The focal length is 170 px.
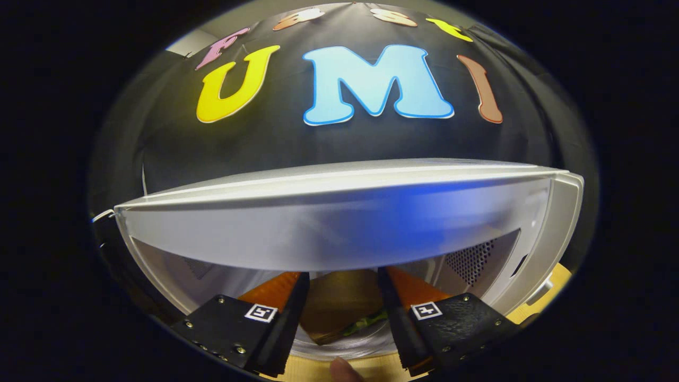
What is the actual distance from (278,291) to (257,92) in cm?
47.9

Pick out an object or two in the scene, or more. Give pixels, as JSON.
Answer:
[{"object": "white microwave", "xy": [340, 228]}, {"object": "wooden table", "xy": [552, 284]}, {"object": "perforated vent", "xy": [471, 259]}, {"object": "dark panel", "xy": [124, 265]}]

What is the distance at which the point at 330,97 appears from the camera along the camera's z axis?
326mm

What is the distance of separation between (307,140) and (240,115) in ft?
0.695

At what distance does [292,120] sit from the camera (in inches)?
13.57

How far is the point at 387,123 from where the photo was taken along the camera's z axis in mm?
331

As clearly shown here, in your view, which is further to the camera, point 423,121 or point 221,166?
point 221,166

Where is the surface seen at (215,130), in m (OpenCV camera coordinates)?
(-0.357, -0.214, 0.349)

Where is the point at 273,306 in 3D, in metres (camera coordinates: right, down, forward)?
(-0.041, 0.073, 0.076)

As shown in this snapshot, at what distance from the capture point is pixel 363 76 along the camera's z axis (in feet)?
1.000

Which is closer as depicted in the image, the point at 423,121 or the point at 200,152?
the point at 423,121

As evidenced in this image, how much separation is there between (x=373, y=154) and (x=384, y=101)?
0.143 metres

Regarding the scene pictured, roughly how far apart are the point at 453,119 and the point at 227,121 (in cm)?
57.7

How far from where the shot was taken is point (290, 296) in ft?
0.305

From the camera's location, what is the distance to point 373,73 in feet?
0.987

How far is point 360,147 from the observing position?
35.0 cm

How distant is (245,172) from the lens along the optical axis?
38.0cm

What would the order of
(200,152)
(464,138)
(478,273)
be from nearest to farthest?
(478,273), (464,138), (200,152)
